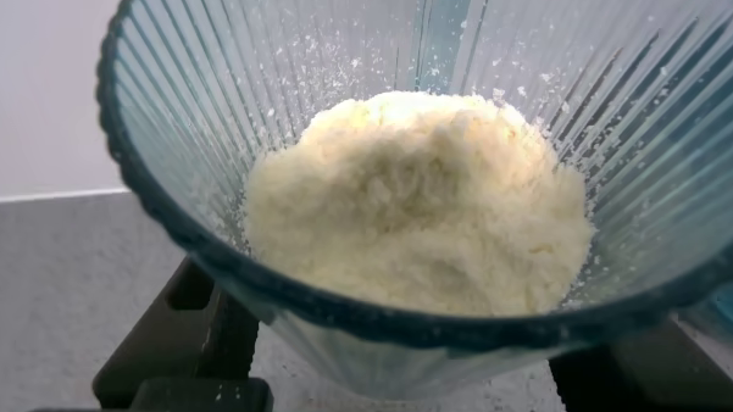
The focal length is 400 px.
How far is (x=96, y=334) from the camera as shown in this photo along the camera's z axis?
344 millimetres

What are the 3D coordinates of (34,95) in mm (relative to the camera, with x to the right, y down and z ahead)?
(-279, -93, 322)

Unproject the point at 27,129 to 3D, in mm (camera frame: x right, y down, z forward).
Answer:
(-316, -71, 357)

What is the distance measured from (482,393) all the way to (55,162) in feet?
1.493

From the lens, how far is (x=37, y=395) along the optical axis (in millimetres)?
323

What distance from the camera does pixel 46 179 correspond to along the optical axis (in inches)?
16.58

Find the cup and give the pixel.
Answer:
(171,135)

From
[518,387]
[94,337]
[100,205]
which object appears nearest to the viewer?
[518,387]

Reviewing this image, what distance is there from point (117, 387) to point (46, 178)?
474mm

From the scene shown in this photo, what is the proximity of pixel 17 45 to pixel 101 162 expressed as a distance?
0.135 metres

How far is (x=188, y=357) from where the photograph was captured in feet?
0.226

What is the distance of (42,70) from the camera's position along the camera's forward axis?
30.1 cm

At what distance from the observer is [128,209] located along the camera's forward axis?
416 mm

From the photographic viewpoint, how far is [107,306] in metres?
0.357

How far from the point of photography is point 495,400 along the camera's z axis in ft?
0.886

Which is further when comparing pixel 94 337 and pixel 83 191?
pixel 83 191

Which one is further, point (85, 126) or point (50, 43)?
point (85, 126)

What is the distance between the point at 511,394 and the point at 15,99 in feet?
1.503
